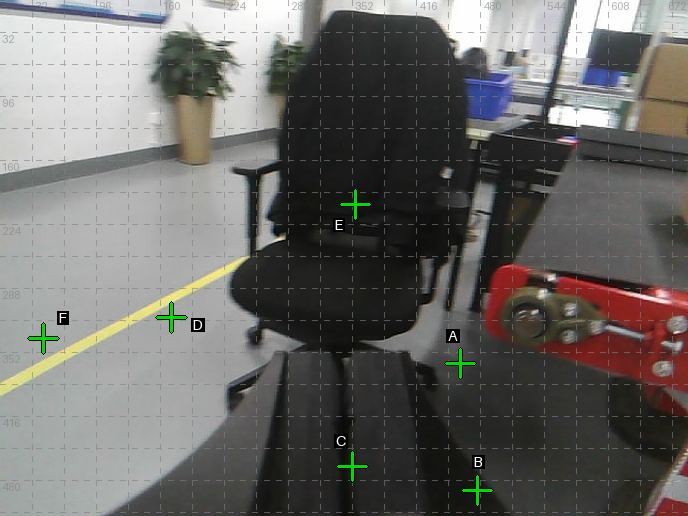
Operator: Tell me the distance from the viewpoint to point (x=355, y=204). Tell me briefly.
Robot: I'd say 1.58 m.
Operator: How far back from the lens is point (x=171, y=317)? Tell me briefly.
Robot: Depth: 2.04 m.
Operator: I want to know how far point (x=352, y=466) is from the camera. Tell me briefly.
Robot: Estimated at 0.08 m.
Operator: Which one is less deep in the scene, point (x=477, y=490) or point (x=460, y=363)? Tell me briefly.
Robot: That would be point (x=477, y=490).
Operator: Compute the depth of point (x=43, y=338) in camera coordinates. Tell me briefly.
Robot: The depth is 1.89 m.
